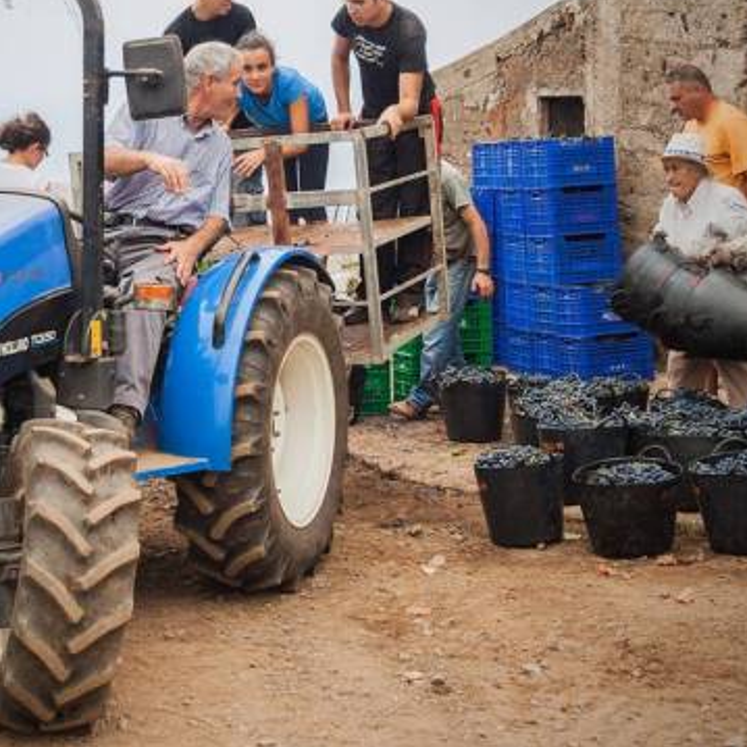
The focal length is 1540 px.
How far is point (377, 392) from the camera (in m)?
9.711
